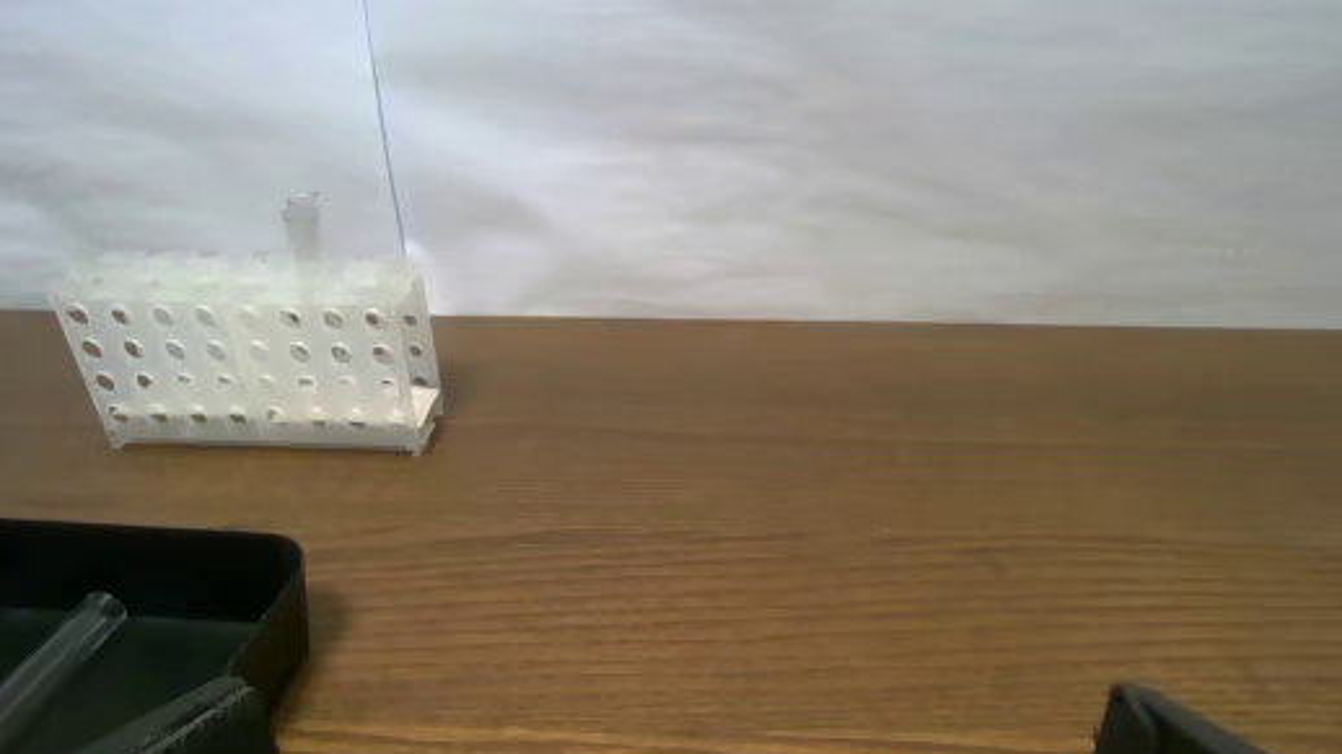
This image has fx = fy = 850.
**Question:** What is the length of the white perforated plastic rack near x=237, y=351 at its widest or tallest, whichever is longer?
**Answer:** roughly 7.4in

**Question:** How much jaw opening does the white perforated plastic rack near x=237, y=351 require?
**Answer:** roughly 3.9in

